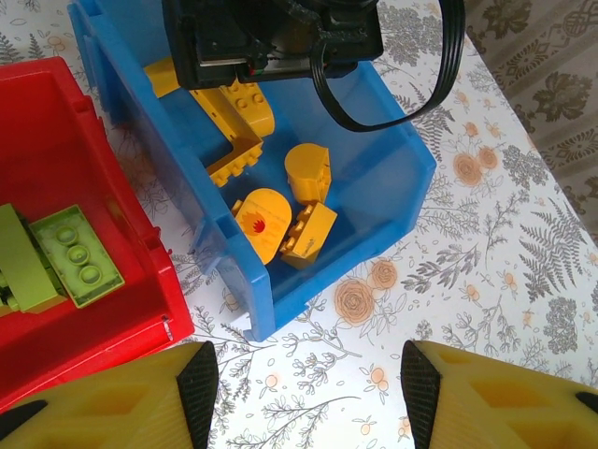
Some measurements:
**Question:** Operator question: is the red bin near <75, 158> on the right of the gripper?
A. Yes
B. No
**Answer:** B.

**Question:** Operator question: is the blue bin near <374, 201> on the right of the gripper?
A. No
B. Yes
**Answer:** B.

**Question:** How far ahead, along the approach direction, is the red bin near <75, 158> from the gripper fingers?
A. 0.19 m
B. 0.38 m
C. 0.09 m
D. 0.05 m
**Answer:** A.

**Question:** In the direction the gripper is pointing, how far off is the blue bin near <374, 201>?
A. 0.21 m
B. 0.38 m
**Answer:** A.

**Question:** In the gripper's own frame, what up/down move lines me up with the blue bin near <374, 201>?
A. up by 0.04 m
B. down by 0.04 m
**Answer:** B.

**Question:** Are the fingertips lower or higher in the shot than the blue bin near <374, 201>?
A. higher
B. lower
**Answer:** B.

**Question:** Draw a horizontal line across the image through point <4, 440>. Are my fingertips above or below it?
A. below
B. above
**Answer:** B.

